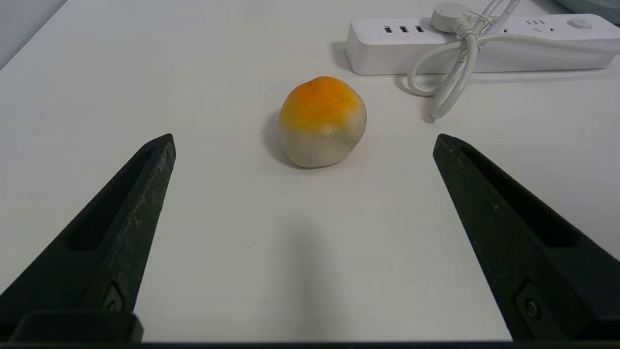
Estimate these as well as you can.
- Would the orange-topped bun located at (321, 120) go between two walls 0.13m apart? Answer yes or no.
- yes
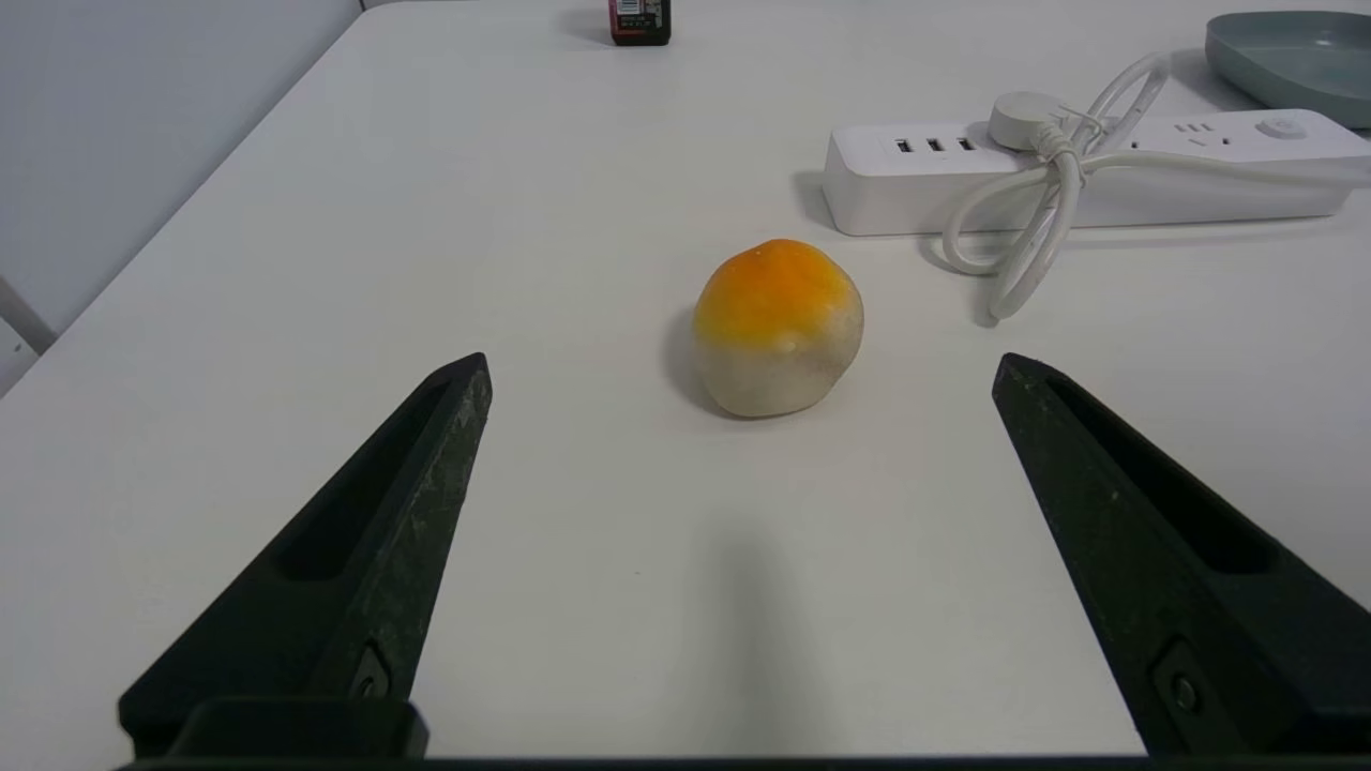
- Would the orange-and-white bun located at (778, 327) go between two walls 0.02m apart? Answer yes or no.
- no
